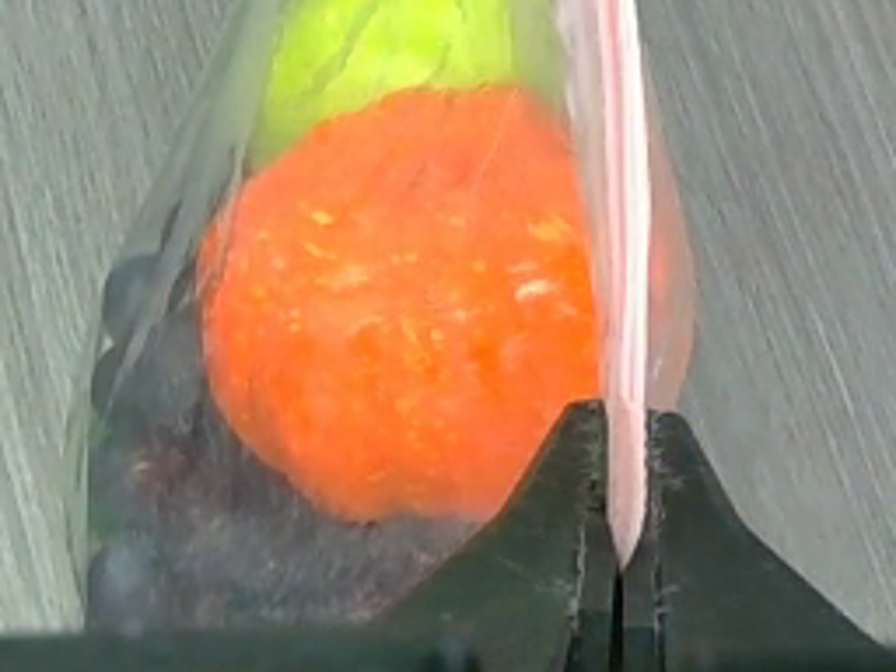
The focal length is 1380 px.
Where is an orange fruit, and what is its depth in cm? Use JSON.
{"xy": [393, 281], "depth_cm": 20.7}
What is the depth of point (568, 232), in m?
0.203
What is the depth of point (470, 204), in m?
0.210
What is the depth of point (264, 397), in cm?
20.9
